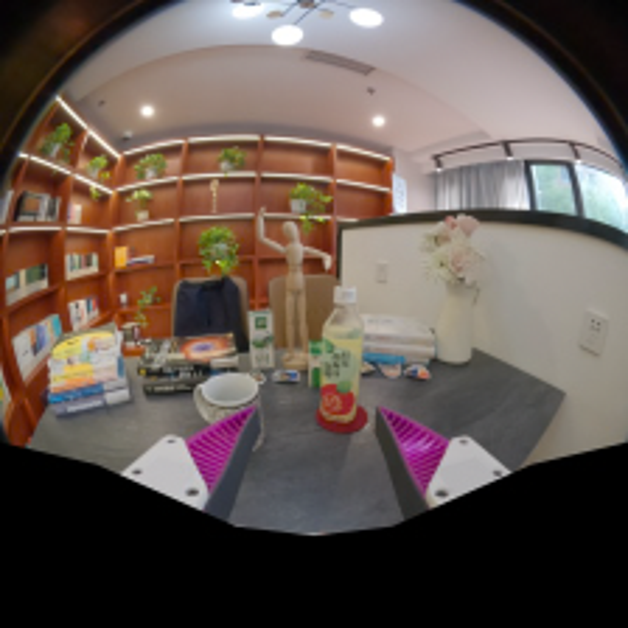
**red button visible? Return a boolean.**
False

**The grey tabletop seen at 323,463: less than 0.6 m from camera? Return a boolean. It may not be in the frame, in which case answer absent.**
True

